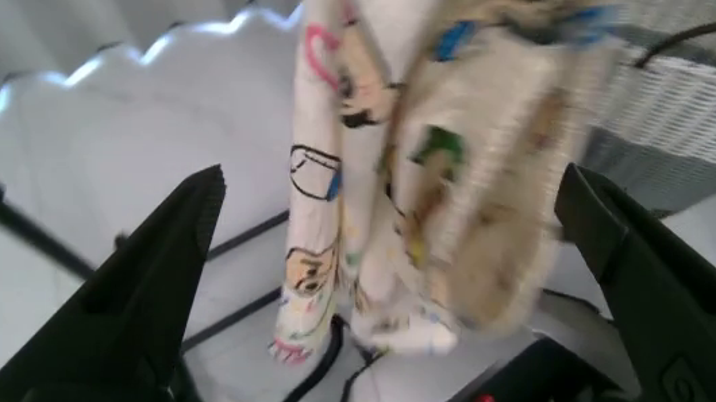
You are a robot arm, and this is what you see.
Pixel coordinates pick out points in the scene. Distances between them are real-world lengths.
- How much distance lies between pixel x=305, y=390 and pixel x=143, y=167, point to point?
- approximately 57.8 cm
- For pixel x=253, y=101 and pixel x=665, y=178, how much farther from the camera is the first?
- approximately 35.1 cm
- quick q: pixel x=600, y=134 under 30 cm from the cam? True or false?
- false
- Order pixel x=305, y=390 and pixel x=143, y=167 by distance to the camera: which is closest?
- pixel x=305, y=390
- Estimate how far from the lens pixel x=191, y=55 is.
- approximately 91.1 cm
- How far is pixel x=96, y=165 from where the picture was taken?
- approximately 93.9 cm
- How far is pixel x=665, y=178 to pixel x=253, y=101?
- approximately 84.3 cm
